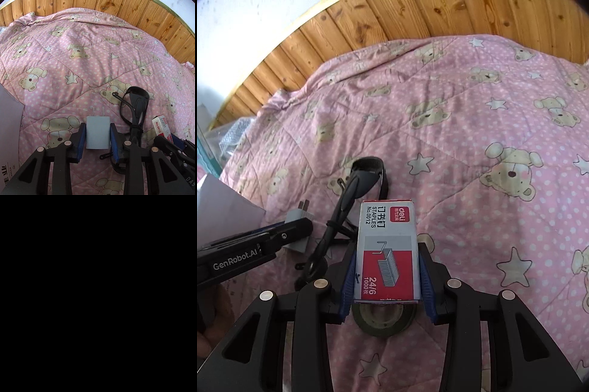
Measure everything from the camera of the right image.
Q: What's the camera depth reading for point (x=411, y=217)? (in metres)
A: Depth: 0.122 m.
Q: Camera distance of point (x=508, y=245)? (in metres)
A: The depth is 0.112 m.
Q: Is it the case that point (x=462, y=50) is closer to the camera than point (x=538, y=240)?
A: Nope
Q: how far away is point (x=411, y=217) from point (x=462, y=50)
(in metres)
A: 0.315 m
Q: What's the z-distance of point (x=385, y=242) from the camera? (in metres)
A: Somewhere near 0.112 m.
Q: Find the depth of point (x=408, y=232). (in metres)
A: Roughly 0.115 m.
Q: What's the as-the-crow-flies distance from point (x=359, y=253) to point (x=408, y=232)? (in metres)
A: approx 0.033 m
